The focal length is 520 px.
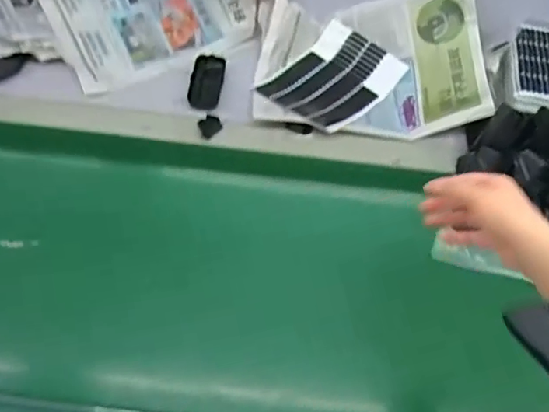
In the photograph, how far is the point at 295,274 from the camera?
2.746 ft

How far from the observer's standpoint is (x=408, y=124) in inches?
33.35

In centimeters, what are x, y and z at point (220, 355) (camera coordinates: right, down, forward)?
(-8.3, 23.0, 80.4)

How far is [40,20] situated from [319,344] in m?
0.698

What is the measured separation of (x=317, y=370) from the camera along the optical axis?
2.641 ft

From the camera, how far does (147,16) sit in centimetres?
88.9

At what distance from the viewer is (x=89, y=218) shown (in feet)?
2.458

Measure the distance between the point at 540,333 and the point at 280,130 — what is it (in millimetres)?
505

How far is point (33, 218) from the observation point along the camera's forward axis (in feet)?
2.308

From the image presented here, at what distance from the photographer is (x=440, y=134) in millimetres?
839

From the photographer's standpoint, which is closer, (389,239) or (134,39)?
(389,239)

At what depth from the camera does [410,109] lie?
85.3 cm

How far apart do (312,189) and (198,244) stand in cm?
20.1

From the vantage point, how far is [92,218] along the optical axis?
75.1 cm

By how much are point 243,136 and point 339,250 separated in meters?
0.236

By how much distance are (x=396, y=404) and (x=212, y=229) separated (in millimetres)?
379

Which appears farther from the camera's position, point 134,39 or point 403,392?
point 134,39

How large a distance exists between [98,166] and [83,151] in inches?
1.14

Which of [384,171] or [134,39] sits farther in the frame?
[134,39]

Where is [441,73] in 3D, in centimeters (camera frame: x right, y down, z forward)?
(27.3, -21.7, 85.6)

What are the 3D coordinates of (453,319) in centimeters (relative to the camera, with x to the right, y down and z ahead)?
(25.6, 16.3, 74.8)
